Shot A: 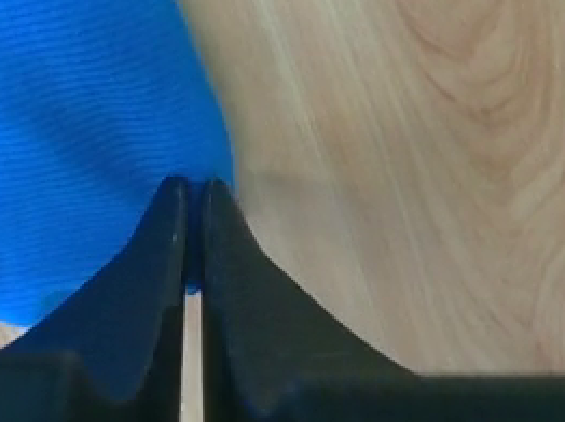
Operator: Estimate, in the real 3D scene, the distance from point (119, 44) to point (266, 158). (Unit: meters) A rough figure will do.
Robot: 0.03
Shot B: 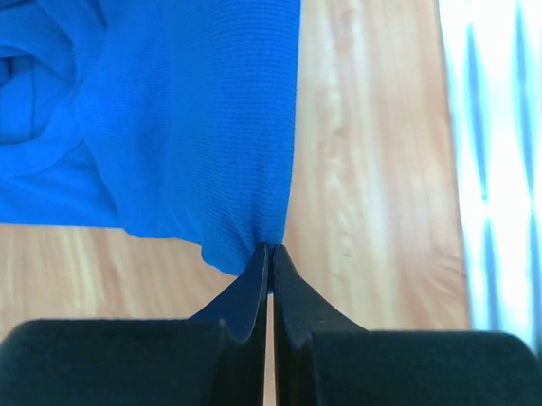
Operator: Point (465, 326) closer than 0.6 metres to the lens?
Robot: yes
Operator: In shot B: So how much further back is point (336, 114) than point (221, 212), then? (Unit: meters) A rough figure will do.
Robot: 0.10
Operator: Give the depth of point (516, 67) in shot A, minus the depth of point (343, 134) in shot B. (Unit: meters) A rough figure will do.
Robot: -0.12
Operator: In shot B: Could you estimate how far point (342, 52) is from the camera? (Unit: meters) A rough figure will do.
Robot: 0.25
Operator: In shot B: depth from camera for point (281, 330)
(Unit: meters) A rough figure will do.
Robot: 0.07
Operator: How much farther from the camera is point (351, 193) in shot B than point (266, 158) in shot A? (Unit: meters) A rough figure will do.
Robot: 0.10
